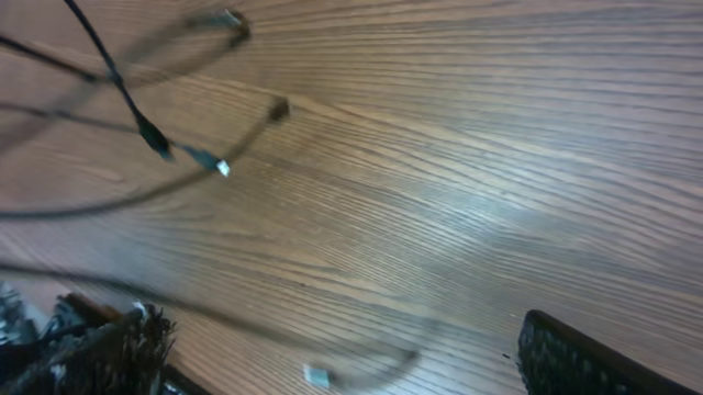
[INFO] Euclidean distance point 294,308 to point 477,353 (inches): 7.3
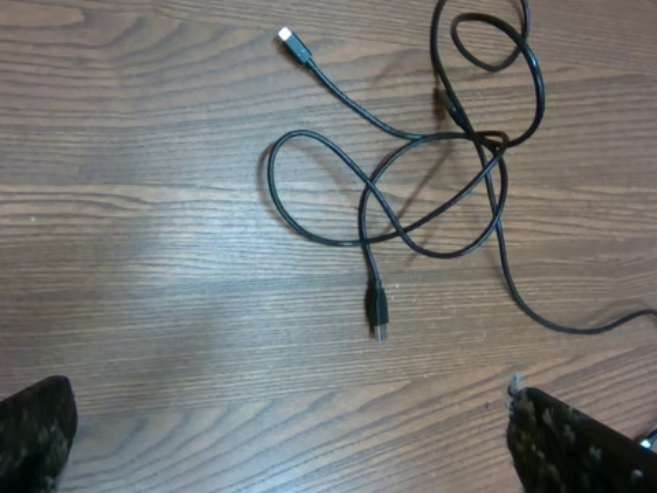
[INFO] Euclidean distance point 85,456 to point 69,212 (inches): 6.5
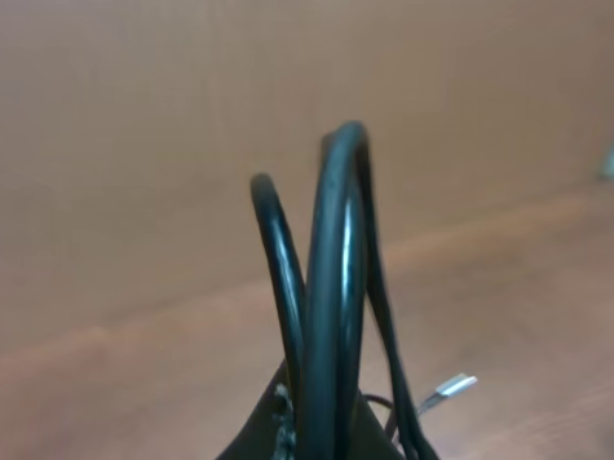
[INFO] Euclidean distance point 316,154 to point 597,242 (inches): 22.7
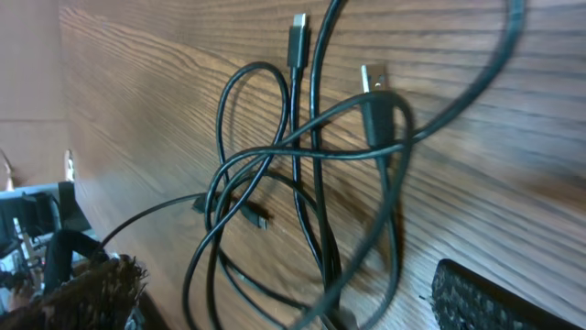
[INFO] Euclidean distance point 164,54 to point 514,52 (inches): 11.3
